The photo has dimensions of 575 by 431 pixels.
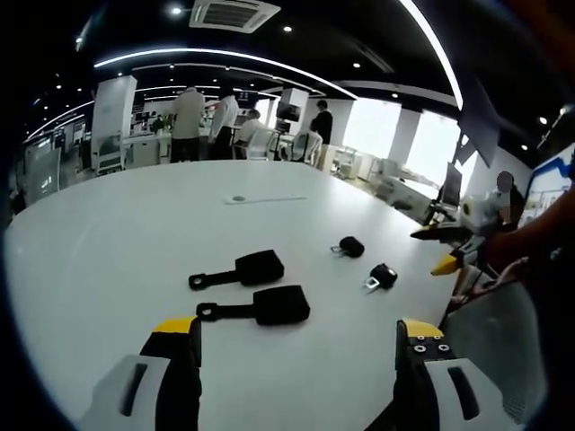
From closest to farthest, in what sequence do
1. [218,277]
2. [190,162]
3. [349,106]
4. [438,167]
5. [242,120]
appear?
[218,277] < [190,162] < [242,120] < [438,167] < [349,106]

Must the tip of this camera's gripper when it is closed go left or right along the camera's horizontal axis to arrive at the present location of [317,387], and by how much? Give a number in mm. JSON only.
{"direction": "right", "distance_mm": 22}

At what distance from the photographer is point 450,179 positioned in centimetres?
84.7

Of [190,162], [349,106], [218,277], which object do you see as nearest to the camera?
[218,277]

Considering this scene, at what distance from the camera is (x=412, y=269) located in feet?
1.349

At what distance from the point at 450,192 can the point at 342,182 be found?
2.336 feet

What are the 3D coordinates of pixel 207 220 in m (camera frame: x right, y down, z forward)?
(-0.218, -0.019, 0.428)

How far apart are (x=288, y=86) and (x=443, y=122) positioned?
4434 mm

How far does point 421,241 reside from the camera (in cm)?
56.8

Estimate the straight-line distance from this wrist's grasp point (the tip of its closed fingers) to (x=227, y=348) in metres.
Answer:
0.149

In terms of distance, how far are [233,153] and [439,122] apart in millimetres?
4396

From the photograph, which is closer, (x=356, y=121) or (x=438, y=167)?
(x=438, y=167)

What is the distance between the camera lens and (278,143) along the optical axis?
280.2cm

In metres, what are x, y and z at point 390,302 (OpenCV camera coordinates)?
(0.178, 0.139, 0.308)

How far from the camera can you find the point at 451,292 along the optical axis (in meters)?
0.349

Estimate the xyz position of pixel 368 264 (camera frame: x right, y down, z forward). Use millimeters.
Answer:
(164, 81, 402)

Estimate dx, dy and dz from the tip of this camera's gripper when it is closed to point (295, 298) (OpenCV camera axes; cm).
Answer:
(-0.5, 3.8, 13.5)

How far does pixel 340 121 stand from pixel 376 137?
52.18 inches

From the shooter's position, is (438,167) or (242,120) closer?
(242,120)

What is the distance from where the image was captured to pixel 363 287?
33.5 centimetres

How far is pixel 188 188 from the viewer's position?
22.63 inches

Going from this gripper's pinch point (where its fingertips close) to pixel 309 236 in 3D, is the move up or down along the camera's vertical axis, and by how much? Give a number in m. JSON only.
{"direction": "up", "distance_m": 0.039}

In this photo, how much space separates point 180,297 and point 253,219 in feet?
0.923

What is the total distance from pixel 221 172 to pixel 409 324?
0.850 meters

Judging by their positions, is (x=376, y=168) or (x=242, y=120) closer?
(x=242, y=120)

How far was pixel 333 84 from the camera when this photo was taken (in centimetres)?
394.7

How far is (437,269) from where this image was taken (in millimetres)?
239
